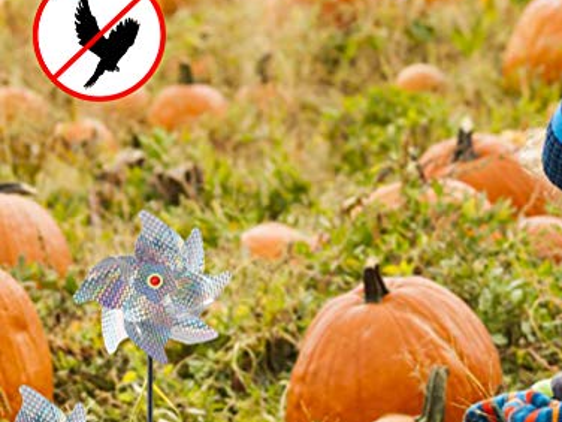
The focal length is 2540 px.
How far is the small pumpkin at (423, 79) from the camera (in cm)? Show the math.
Opposite edges: (395, 79), (445, 79)
True span ≈ 28.1 cm
Span in pixels = 445 - 395 = 50 px
Depth = focal length · true span / span in pixels = 2540 · 28.1 / 50 = 1427.5 cm
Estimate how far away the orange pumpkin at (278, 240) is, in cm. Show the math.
Opposite edges: (248, 255), (307, 234)
True span ≈ 25.8 cm
Span in pixels = √((307 - 248)² + (255 - 234)²) = 63 px
Depth = focal length · true span / span in pixels = 2540 · 25.8 / 63 = 1040.2 cm
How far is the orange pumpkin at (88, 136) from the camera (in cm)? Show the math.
Opposite edges: (54, 132), (114, 139)
True span ≈ 31.4 cm
Span in pixels = √((114 - 54)² + (139 - 132)²) = 60 px
Depth = focal length · true span / span in pixels = 2540 · 31.4 / 60 = 1329.3 cm
